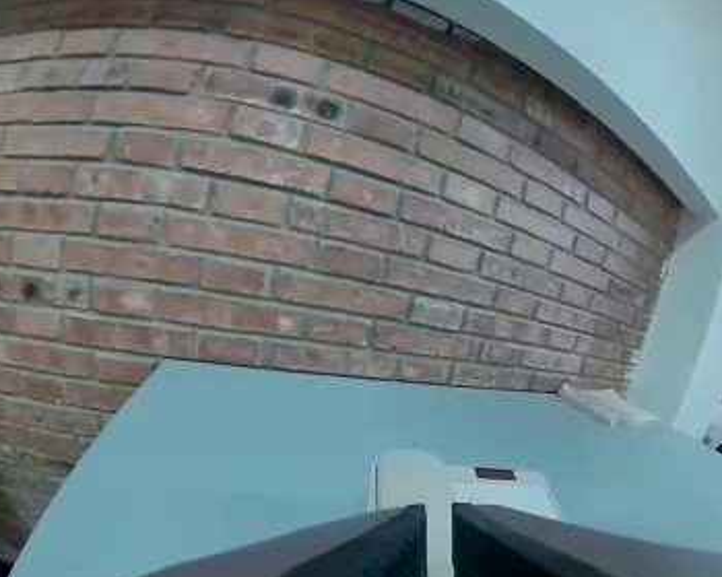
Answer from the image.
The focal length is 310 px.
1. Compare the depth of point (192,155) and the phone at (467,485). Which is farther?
Point (192,155)
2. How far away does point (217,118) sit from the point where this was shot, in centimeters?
About 47.3 cm
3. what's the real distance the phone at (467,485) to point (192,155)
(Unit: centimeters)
About 56.8 cm
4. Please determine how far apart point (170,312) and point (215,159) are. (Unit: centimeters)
About 24.6 cm
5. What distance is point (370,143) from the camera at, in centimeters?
About 52.2 cm
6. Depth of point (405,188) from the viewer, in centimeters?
About 54.4 cm
